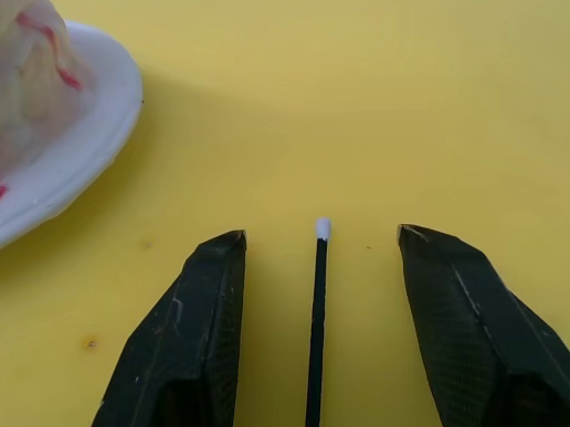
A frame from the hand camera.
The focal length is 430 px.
How much distance separates the camera from pixel (x=259, y=422) in mm? No need to be exact. Number only.

80

Work out how far pixel (x=308, y=362) is from the camera's viewpoint. Answer in mm. No need to be exact. Number only.

87

Which of these two is further from the camera: pixel (x=104, y=171), pixel (x=330, y=376)?

pixel (x=104, y=171)

Is pixel (x=474, y=311) less than 43 mm away from where the picture was taken? (yes/no)

no

Work out how far pixel (x=29, y=265) is from the camera's viewpoint. Answer in mm. No need to be exact. Number only.

101

Pixel (x=95, y=140): more than 210 mm from the lens or not? (yes/no)

no

